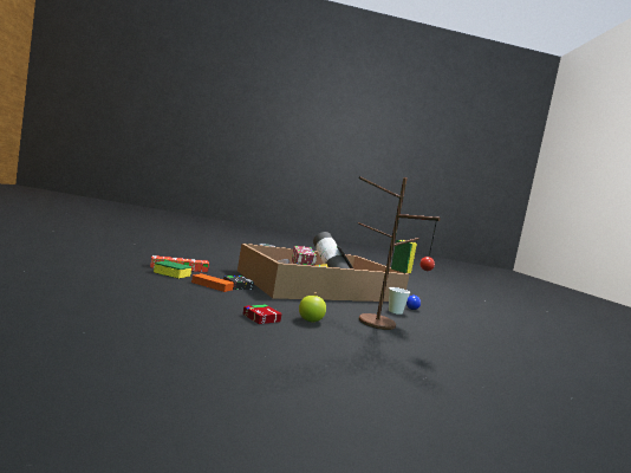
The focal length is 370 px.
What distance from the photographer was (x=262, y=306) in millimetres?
1058

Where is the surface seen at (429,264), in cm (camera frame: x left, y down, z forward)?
(-32.0, 8.1, 102.2)

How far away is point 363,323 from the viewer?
1.137 m

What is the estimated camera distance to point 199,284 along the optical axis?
1.274 m

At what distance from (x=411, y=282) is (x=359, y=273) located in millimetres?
819

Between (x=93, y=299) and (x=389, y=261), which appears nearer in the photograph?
(x=93, y=299)

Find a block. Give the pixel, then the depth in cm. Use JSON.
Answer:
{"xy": [212, 283], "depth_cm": 125.4}

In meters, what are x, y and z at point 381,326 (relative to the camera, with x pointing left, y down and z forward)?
(-0.200, 0.277, 1.111)

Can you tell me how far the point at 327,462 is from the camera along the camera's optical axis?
0.487 meters

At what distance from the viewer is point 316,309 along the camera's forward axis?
41.04 inches

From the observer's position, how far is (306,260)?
1434mm

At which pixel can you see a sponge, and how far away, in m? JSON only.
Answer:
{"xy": [171, 269], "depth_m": 1.314}

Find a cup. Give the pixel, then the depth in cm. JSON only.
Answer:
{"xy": [397, 299], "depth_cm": 132.5}

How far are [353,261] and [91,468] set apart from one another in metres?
1.530

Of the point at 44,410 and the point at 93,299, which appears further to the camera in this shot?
the point at 93,299

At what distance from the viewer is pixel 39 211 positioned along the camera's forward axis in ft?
7.788

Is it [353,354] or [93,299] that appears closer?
[353,354]

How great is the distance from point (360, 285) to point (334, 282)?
122mm

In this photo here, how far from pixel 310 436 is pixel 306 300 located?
1.741 ft

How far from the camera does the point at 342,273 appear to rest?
138.0 centimetres

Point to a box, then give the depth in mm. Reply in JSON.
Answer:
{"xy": [261, 313], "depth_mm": 991}
